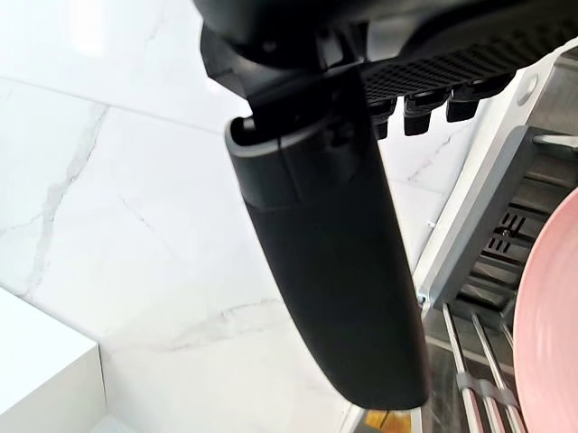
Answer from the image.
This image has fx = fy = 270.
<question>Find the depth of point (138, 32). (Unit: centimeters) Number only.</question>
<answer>48</answer>
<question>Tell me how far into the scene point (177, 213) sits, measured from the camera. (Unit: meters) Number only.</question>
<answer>0.51</answer>
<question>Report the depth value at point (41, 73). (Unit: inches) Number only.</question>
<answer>22</answer>
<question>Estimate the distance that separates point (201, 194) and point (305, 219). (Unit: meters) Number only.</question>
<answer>0.47</answer>
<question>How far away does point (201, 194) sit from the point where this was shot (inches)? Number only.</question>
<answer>19</answer>
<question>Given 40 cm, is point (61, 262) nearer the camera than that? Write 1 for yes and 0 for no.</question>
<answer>0</answer>
